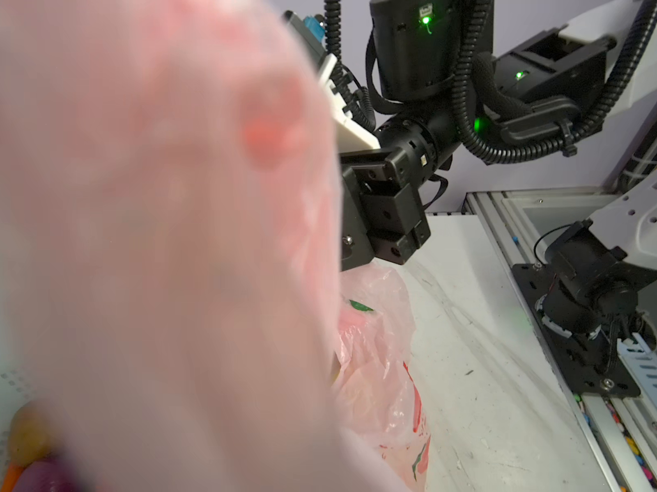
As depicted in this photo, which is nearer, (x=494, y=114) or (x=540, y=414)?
(x=494, y=114)

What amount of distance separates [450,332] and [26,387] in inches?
23.59

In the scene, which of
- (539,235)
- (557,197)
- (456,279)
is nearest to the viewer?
(456,279)

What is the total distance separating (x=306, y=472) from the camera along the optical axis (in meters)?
0.08

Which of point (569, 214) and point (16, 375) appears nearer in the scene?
point (16, 375)

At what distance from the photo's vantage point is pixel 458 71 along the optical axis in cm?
17.8

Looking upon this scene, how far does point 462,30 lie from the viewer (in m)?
0.17

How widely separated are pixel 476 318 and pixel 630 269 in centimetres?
17.8

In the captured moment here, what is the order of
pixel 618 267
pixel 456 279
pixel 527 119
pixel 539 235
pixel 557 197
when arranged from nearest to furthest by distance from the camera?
pixel 527 119, pixel 618 267, pixel 456 279, pixel 539 235, pixel 557 197

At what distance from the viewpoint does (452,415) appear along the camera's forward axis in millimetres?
360

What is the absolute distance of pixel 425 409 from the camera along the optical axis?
1.199ft

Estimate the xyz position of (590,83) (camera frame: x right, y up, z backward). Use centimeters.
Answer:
(16.8, 9.9, -19.2)

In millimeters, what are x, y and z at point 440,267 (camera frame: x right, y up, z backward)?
(201, -37, -524)

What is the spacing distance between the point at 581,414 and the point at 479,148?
1.173 ft

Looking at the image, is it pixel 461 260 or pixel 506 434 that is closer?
pixel 506 434

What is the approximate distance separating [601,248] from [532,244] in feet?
0.74

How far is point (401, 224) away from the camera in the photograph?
17.4 centimetres

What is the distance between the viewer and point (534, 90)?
194mm

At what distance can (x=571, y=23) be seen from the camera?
213mm

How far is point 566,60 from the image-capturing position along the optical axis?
193mm

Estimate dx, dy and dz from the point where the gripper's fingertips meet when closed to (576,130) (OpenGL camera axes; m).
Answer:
(0.172, 0.121, -0.103)

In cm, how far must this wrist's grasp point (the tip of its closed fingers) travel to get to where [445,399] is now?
34.8

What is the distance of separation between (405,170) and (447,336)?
34.1 cm

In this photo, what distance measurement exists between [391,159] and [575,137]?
135 mm

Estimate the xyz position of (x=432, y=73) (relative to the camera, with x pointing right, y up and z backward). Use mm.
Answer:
(66, 105, -185)

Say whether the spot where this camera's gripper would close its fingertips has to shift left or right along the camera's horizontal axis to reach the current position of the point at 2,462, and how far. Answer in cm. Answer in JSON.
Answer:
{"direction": "left", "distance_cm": 39.5}

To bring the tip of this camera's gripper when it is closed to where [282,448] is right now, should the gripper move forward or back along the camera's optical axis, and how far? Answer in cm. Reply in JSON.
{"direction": "back", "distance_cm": 2.7}
